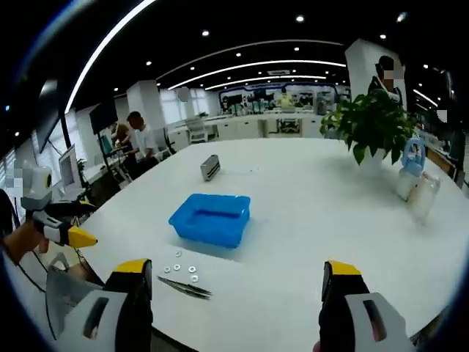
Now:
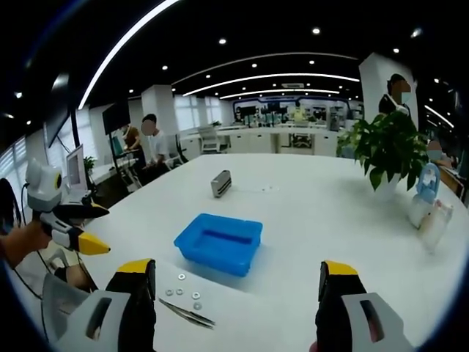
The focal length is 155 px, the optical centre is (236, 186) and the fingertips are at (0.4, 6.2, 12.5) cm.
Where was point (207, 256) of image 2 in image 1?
[200, 232]
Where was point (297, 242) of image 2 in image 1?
[285, 216]
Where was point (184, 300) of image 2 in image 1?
[181, 275]
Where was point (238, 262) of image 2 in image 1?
[230, 236]
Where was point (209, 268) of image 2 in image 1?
[203, 243]
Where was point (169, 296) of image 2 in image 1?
[167, 273]
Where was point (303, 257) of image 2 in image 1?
[292, 228]
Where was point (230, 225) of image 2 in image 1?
[220, 202]
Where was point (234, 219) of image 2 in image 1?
[224, 196]
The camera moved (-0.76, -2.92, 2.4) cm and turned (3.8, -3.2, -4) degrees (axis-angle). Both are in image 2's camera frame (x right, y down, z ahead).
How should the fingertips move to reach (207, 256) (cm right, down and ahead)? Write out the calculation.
In image 1: (200, 232)
Lens distortion: too large to triangulate
Depth by eye ~ 27.5 cm
Right of the camera ~ -5.7 cm
Down from the camera ~ 13.4 cm
From the fingertips = (right, down, depth) - fingertips = (-5.7, 13.4, 27.5) - (0.4, 6.2, 12.5) = (-6.1, 7.2, 15.0) cm
Between the fingers? no
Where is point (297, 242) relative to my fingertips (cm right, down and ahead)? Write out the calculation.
In image 1: (285, 216)
Lens distortion: too large to triangulate
Depth by eye ~ 32.9 cm
Right of the camera ~ 14.2 cm
Down from the camera ~ 13.0 cm
From the fingertips = (right, down, depth) - fingertips = (14.2, 13.0, 32.9) - (0.4, 6.2, 12.5) = (13.8, 6.8, 20.4) cm
Between the fingers? no
